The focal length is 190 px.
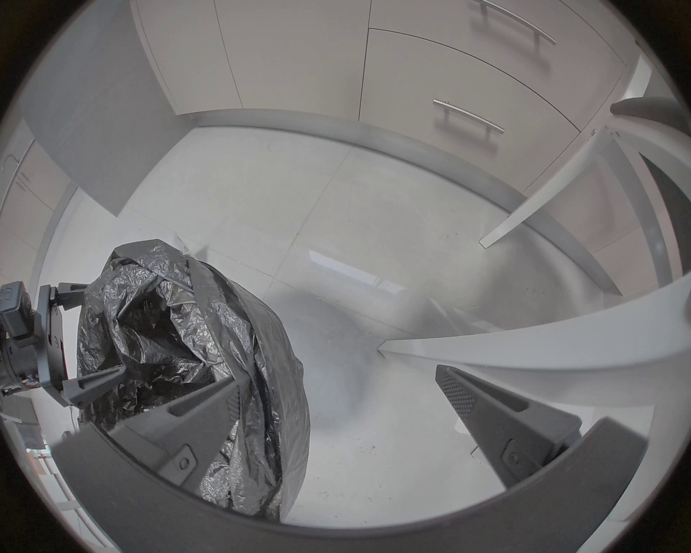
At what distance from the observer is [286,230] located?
386 mm

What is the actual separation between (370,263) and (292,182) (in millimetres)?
287

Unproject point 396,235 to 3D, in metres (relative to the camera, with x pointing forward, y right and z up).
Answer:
(0.395, 0.112, 0.091)

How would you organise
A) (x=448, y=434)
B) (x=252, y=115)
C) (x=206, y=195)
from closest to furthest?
(x=448, y=434), (x=206, y=195), (x=252, y=115)

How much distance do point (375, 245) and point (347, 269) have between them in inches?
3.11

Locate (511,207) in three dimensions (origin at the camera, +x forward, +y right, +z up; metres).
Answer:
(0.432, 0.515, 0.213)

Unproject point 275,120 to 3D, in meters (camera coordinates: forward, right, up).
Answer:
(0.478, -0.229, 0.515)

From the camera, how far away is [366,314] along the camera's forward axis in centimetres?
34.1

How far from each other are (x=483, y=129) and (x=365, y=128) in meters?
0.297

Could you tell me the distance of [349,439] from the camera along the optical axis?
270 millimetres

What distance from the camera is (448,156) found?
1.306ft

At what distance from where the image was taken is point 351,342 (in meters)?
0.325

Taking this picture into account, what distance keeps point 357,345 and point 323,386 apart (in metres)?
0.097

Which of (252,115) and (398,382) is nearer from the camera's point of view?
(398,382)

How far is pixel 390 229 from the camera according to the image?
15.71 inches

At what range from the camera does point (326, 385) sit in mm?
301

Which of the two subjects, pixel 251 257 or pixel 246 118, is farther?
pixel 246 118

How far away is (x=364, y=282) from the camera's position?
0.359 meters

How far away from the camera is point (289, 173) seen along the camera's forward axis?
0.442m

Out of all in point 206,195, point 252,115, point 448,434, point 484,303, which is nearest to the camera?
point 448,434

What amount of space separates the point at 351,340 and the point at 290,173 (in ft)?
1.415

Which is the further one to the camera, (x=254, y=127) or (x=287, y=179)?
(x=254, y=127)

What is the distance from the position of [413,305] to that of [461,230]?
241 mm
